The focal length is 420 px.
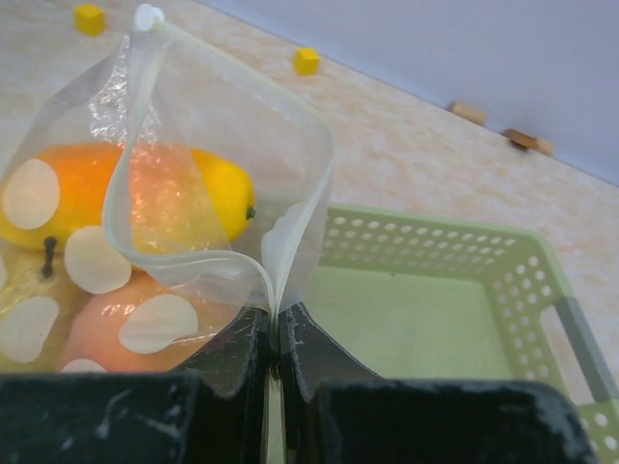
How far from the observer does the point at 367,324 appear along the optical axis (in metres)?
0.376

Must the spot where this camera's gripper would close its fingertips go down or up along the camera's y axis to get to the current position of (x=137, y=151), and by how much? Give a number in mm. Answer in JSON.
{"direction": "up", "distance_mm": 56}

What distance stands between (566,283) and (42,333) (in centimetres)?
38.1

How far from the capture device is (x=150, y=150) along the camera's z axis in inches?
6.95

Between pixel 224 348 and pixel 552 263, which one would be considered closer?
pixel 224 348

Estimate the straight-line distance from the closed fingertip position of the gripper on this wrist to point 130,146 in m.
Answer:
0.088

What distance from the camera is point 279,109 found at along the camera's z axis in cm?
20.0

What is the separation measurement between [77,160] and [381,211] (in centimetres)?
23.4

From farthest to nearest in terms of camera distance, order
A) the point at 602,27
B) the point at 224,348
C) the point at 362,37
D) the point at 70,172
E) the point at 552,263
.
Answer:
the point at 362,37, the point at 602,27, the point at 552,263, the point at 70,172, the point at 224,348

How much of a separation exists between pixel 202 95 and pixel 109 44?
394 millimetres

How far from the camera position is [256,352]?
86 millimetres

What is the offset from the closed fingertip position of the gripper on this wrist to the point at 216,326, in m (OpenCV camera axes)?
(-0.022, 0.012, 0.000)

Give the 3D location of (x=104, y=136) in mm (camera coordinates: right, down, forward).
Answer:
(-92, -43, 182)

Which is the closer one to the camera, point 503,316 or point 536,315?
point 536,315

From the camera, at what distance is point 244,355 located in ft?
0.272

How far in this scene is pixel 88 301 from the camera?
167 mm

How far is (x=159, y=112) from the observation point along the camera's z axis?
186mm

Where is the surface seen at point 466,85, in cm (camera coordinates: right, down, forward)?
(22.6, -21.2, 61.5)

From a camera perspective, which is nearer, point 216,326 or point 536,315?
point 216,326

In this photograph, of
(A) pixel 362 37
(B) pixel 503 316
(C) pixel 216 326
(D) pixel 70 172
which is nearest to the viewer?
(C) pixel 216 326

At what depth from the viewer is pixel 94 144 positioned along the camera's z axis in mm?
180

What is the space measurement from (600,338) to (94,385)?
53.2cm

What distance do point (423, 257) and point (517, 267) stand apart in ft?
0.287

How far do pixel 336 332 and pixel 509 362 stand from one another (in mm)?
168

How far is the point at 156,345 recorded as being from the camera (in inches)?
5.92

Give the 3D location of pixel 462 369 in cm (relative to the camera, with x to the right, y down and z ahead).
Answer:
(13.6, 12.3, 37.7)

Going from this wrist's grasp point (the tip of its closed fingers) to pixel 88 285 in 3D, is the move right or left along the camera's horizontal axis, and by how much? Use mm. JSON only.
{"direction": "left", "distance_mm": 78}
